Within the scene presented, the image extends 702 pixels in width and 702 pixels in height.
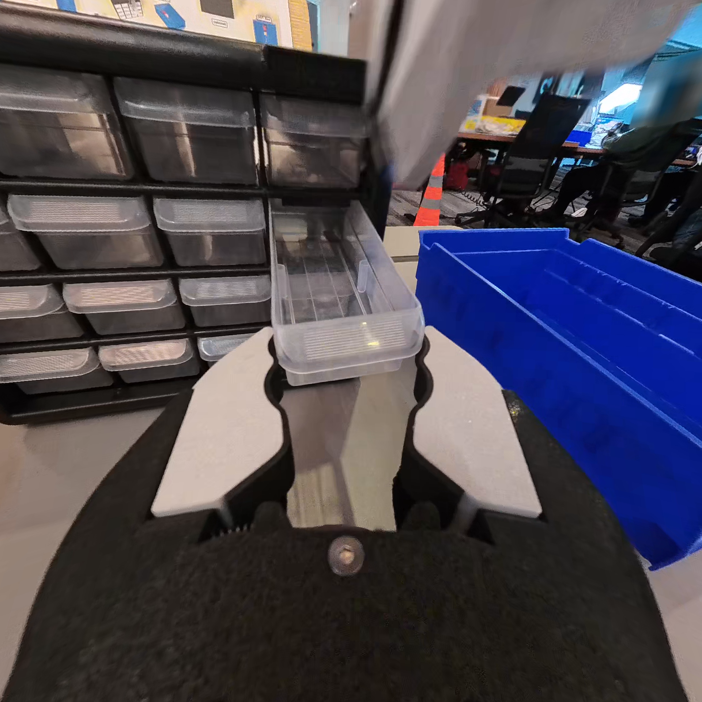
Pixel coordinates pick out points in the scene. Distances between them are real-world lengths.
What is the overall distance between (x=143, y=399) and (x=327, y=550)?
0.228 metres

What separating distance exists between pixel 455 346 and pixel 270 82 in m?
0.140

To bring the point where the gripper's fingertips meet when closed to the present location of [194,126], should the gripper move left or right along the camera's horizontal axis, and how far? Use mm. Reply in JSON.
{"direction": "left", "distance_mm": 73}

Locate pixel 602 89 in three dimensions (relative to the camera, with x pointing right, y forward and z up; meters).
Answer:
(2.668, 3.130, 2.777)

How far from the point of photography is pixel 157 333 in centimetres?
20.5

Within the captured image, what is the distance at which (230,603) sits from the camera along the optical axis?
1.72 inches

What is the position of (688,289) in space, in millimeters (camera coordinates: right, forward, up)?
(308, 269, 56)

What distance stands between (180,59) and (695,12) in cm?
784.6

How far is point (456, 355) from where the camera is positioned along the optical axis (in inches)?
4.14

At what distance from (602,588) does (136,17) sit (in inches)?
19.22

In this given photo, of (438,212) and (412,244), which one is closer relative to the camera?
(412,244)

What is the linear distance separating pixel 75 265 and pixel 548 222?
164.73 inches

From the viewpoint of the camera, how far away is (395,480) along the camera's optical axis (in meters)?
0.207

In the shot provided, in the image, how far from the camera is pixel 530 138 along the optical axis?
2.165 m

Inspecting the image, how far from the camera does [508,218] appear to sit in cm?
291.8

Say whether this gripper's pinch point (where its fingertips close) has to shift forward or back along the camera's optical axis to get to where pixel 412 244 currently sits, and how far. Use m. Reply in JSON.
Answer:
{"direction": "forward", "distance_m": 0.429}

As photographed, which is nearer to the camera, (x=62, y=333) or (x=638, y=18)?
(x=638, y=18)

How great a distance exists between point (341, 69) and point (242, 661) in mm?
193

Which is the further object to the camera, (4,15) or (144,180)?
(144,180)

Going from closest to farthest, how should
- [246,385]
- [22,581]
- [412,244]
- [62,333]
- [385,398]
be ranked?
1. [246,385]
2. [22,581]
3. [62,333]
4. [385,398]
5. [412,244]

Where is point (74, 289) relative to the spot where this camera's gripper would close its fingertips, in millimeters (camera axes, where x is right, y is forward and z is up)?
(-158, 26, 26)

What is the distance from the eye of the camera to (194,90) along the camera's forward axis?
0.130 metres

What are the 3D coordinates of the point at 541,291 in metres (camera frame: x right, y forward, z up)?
(0.258, 0.400, 0.081)

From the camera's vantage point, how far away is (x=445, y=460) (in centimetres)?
6.9

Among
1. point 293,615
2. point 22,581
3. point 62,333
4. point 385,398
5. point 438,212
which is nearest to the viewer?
point 293,615

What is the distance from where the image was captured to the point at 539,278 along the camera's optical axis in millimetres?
399

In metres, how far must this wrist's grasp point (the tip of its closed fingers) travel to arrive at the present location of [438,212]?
1.932
